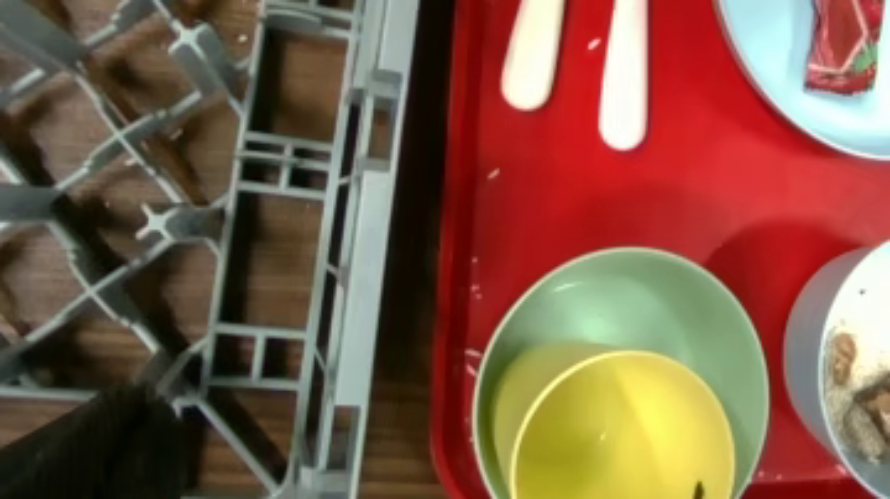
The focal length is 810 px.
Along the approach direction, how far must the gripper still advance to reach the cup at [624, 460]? 155 mm
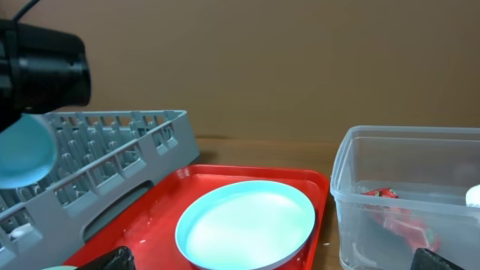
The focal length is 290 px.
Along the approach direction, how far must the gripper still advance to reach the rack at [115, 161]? 326 mm
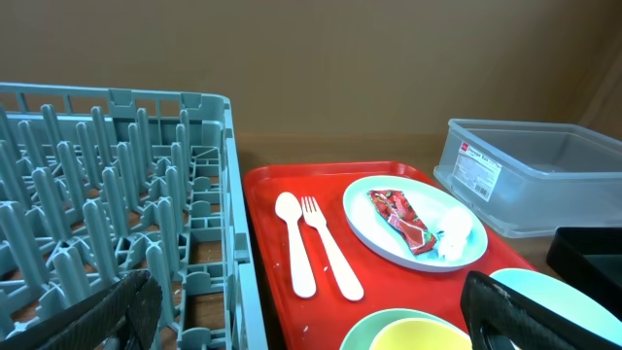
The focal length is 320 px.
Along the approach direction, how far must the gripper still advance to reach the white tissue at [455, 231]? 258 mm
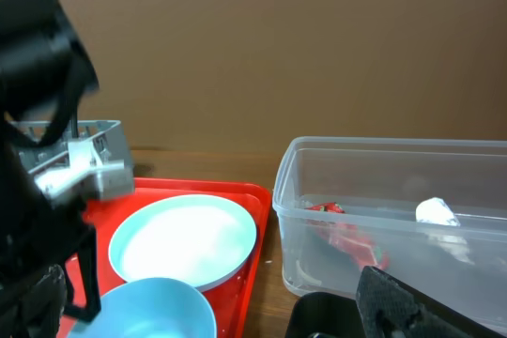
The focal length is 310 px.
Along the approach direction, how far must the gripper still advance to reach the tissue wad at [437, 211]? 220 mm
